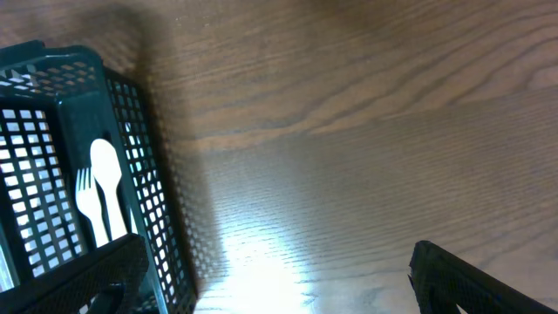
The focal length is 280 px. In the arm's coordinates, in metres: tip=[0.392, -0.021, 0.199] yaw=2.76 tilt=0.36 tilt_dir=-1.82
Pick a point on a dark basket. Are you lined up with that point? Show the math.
Dark basket: at (72, 104)
Going straight down, the gripper lands at: (287, 174)
Error right in the picture ~ -0.234 m
Error up in the picture ~ 0.076 m
Picture right, in the arm's axes = (cos(yaw), sin(yaw)) = (cos(2.76), sin(2.76)) = (-0.928, 0.372)
Picture up, in the arm's axes = (-sin(yaw), cos(yaw)) = (-0.372, -0.928)
Move = error right * picture right + error up * picture up = -0.234 * (-0.928, 0.372) + 0.076 * (-0.372, -0.928) = (0.189, -0.158) m
New position = tip + move = (0.392, -0.021) + (0.189, -0.158) = (0.581, -0.179) m
Length of the move = sqrt(0.189**2 + (-0.158)**2) = 0.246 m
Lined up (within 0.02 m)? 0.246 >= 0.02, so no
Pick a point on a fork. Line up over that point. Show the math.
Fork: at (88, 201)
Going straight down, the gripper lands at: (287, 174)
Error right in the picture ~ -0.219 m
Error up in the picture ~ -0.030 m
Picture right, in the arm's axes = (cos(yaw), sin(yaw)) = (cos(2.76), sin(2.76)) = (-0.928, 0.372)
Picture up, in the arm's axes = (-sin(yaw), cos(yaw)) = (-0.372, -0.928)
Move = error right * picture right + error up * picture up = -0.219 * (-0.928, 0.372) + (-0.030) * (-0.372, -0.928) = (0.214, -0.054) m
New position = tip + move = (0.392, -0.021) + (0.214, -0.054) = (0.606, -0.075) m
Length of the move = sqrt(0.214**2 + (-0.054)**2) = 0.221 m
Lined up before the move (within 0.02 m)? 0.221 >= 0.02, so no
